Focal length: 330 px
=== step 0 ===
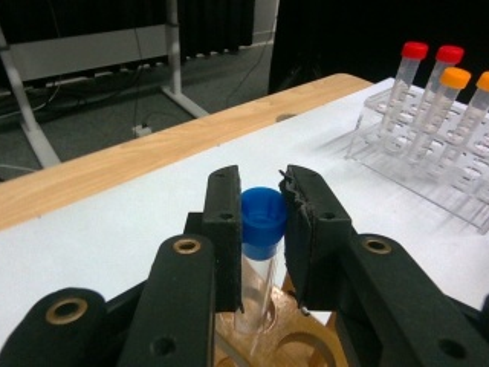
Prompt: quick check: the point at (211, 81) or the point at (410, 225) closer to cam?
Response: point at (410, 225)

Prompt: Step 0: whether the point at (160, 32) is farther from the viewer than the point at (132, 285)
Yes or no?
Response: yes

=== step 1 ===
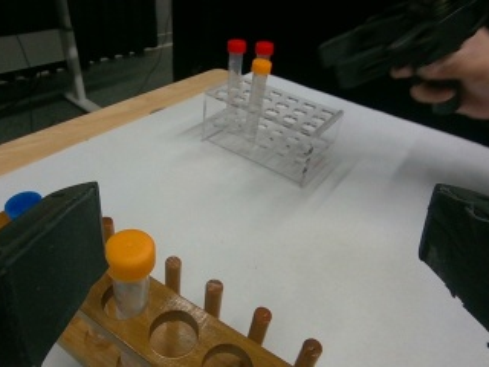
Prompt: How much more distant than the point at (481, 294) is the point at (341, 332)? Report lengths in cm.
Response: 18.3

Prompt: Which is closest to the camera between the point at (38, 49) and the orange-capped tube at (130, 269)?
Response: orange-capped tube at (130, 269)

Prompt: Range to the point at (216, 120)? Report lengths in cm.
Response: 44.1

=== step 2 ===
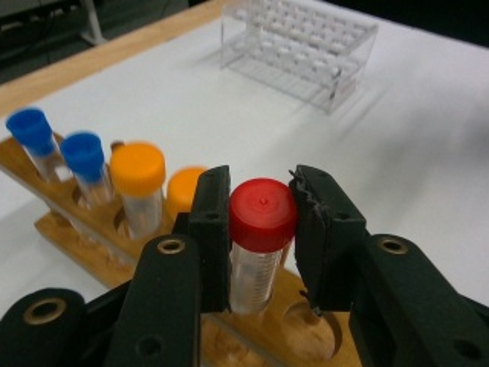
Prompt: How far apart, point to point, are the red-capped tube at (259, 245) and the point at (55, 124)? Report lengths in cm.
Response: 32.4

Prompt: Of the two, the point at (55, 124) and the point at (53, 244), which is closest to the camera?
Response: point at (53, 244)

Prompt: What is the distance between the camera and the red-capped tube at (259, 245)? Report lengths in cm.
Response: 8.5

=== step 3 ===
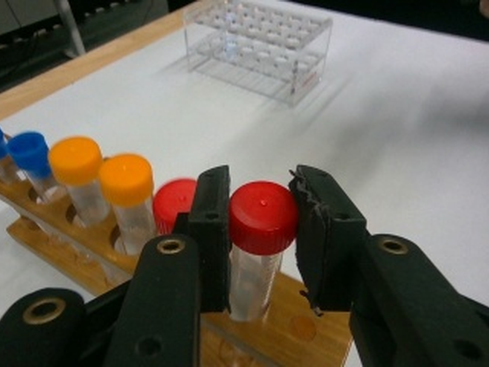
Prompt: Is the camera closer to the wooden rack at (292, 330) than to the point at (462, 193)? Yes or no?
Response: yes

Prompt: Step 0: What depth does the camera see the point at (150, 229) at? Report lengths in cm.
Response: 28.2

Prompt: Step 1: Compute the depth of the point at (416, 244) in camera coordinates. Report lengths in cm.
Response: 34.1

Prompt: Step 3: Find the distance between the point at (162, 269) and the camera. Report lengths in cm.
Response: 6.2

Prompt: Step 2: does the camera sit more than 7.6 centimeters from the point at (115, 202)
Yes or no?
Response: yes

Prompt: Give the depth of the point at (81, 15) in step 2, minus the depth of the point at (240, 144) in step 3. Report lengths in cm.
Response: 161.0

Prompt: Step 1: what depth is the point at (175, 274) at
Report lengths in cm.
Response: 19.8

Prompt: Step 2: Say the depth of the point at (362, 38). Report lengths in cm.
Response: 34.0

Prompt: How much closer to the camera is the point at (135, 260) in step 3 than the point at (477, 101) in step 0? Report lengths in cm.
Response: 15.8

